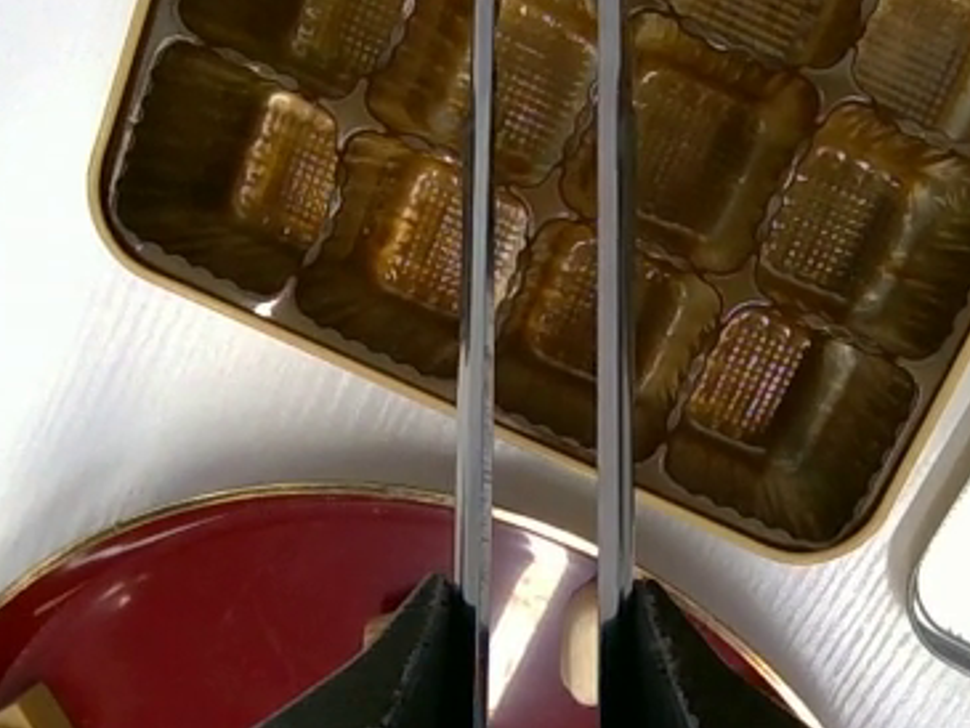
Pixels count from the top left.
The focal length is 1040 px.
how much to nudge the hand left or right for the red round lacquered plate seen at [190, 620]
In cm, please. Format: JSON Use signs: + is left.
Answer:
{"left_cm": 10.2}
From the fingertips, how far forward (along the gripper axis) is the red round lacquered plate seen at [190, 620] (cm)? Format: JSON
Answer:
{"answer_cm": 7.3}
